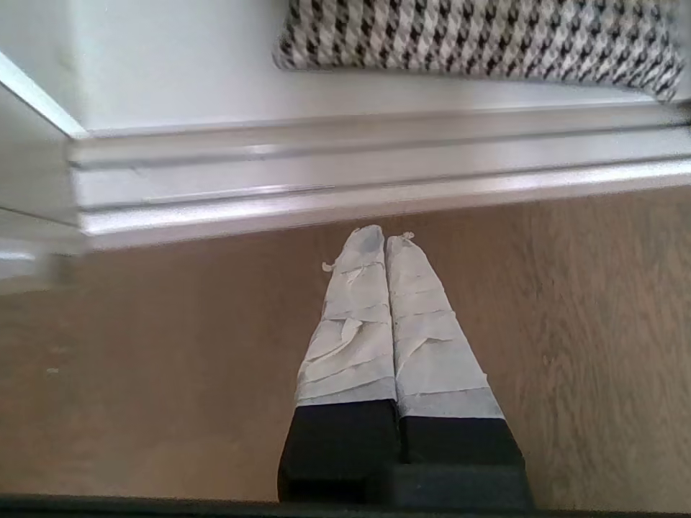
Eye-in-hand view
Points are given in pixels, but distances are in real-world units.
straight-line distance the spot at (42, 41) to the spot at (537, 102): 500 mm
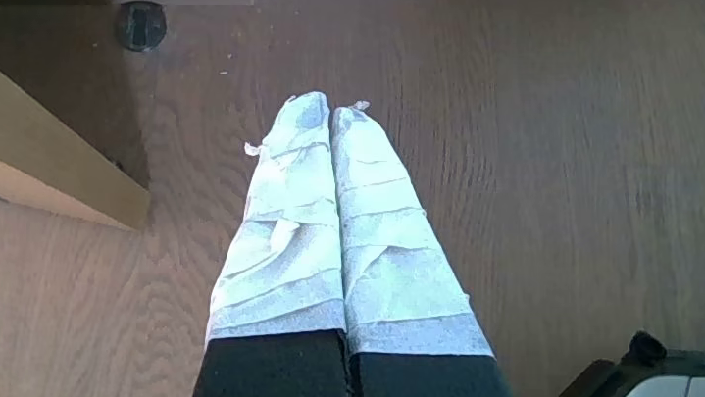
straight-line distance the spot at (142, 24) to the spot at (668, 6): 623 mm
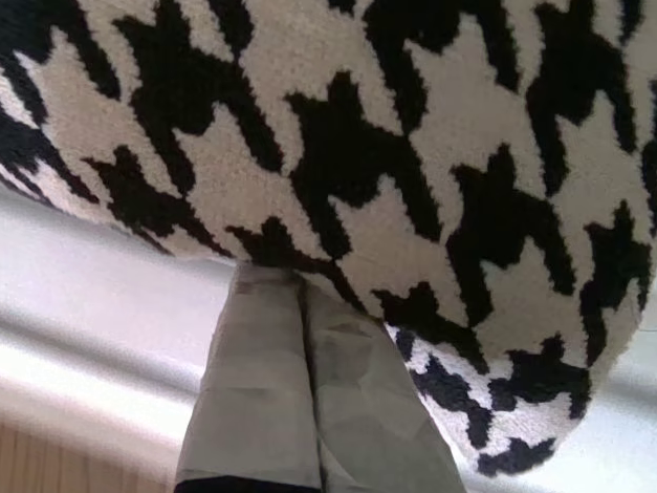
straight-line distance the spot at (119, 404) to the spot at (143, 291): 37 mm
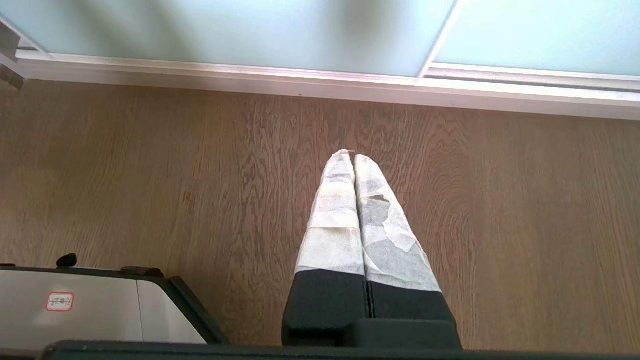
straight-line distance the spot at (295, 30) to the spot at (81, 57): 495 mm
